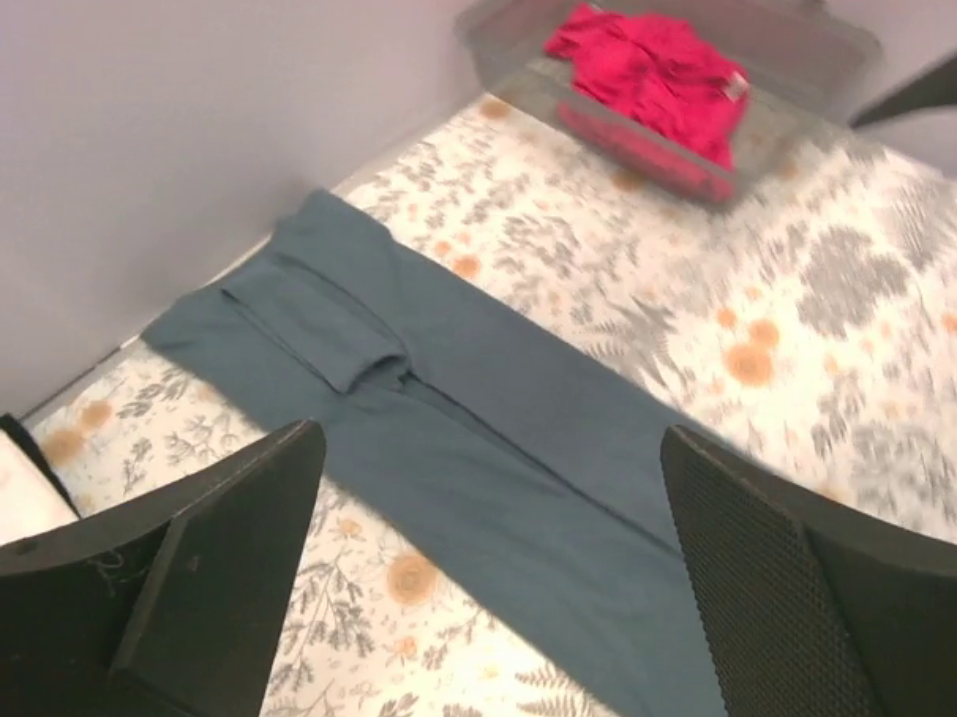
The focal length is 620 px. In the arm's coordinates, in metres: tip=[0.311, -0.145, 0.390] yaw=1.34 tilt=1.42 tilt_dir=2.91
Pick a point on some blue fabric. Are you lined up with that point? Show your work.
Blue fabric: at (507, 450)
Going straight down, the gripper lands at: (492, 638)
Offset right in the picture ≈ 0.013 m
Offset up in the picture ≈ 0.157 m
Picture right, in the arm's axes = (cos(yaw), sin(yaw)) = (cos(1.34), sin(1.34)) = (0.229, 0.973)
Picture up, in the arm's axes = (-sin(yaw), cos(yaw)) = (-0.973, 0.229)
Move = offset right × picture right + offset up × picture up = 0.013 × (0.229, 0.973) + 0.157 × (-0.973, 0.229) = (-0.150, 0.049) m
New position = tip + move = (0.311, -0.145) + (-0.150, 0.049) = (0.161, -0.096) m
Length of the move = √((-0.150)² + 0.049²) = 0.158 m
Lined up (within 0.02 m)? 0.158 ≥ 0.02, so no
